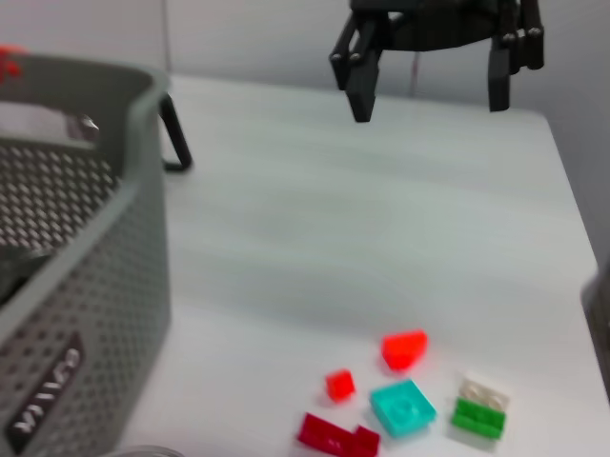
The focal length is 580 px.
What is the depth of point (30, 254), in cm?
43.6
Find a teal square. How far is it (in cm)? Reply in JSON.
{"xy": [403, 409], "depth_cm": 37.6}
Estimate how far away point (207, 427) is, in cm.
36.7
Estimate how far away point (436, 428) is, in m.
0.373
